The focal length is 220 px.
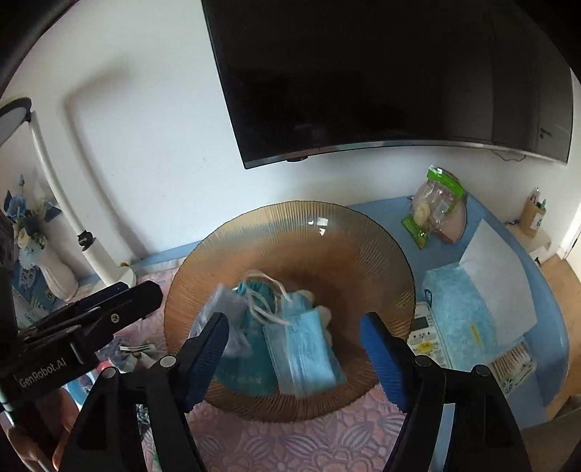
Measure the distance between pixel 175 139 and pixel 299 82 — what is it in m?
0.220

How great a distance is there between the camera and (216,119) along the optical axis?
27.8 cm

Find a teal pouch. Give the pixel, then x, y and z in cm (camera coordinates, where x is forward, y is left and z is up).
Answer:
(251, 378), at (18.1, 3.8, -11.1)

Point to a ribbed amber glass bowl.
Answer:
[363, 247]

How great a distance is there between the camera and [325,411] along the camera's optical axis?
0.135 m

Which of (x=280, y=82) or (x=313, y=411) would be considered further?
(x=280, y=82)

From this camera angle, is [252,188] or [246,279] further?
[252,188]

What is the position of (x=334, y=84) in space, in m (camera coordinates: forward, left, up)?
(0.184, -0.045, 0.184)

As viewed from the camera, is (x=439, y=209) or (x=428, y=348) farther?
(x=439, y=209)

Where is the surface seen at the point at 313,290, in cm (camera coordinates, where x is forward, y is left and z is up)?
(29.7, -2.8, -4.5)

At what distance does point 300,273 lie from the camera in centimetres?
31.8

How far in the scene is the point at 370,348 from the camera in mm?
96

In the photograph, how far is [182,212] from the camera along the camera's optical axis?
15.04 inches

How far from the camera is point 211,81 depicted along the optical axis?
0.766 ft

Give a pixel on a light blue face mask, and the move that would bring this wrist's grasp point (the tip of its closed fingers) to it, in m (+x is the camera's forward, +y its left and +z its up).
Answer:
[305,349], offset (0.047, -0.010, -0.041)

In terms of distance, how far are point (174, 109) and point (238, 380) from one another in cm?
36.9

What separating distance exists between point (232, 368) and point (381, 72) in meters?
0.350

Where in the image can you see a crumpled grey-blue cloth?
(225, 309)

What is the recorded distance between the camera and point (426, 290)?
0.245m

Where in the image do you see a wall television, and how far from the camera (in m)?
(381, 80), 0.179 m

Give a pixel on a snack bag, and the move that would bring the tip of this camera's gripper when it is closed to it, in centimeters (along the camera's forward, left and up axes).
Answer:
[434,214], offset (17.6, -22.8, 10.4)

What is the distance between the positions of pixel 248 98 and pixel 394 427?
0.367 meters

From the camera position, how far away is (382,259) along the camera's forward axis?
237mm
